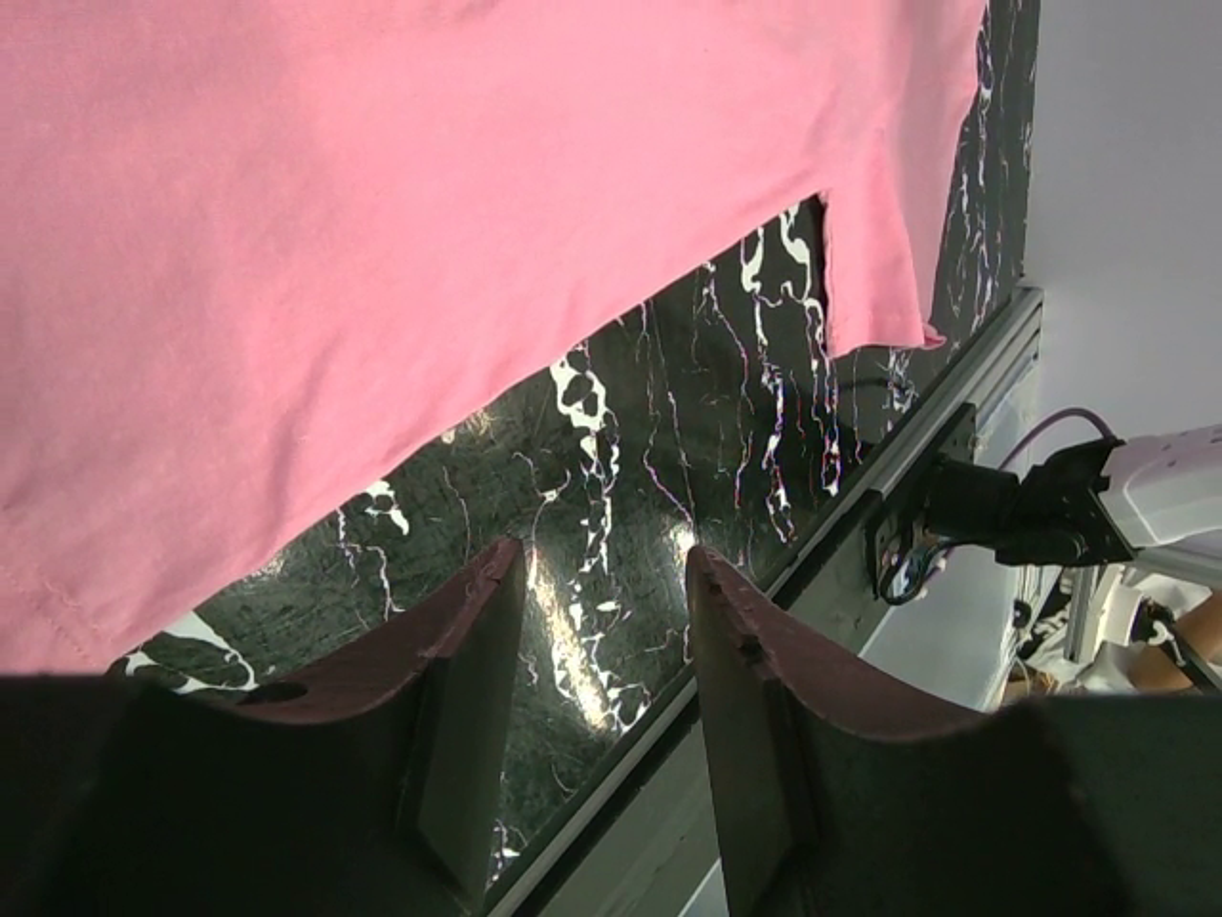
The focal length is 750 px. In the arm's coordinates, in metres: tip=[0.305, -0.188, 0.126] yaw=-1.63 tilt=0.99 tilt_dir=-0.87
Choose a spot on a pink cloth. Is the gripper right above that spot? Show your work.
Pink cloth: at (308, 224)
Spot straight below the gripper: (330, 464)
Gap right in the picture ≈ -0.002 m
Gap up in the picture ≈ 0.069 m
Picture right, in the arm's axes = (cos(yaw), sin(yaw)) = (cos(-1.63), sin(-1.63)) = (-0.059, -0.998)
Picture up, in the arm's axes = (-sin(yaw), cos(yaw)) = (0.998, -0.059)
Move = gap right · picture right + gap up · picture up = -0.002 · (-0.059, -0.998) + 0.069 · (0.998, -0.059) = (0.069, -0.002) m
Target = tip + move = (0.305, -0.188) + (0.069, -0.002) = (0.374, -0.190) m
Distance to move = √(0.069² + (-0.002)²) = 0.069 m
Lined up (within 0.02 m)? 0.069 ≥ 0.02, so no
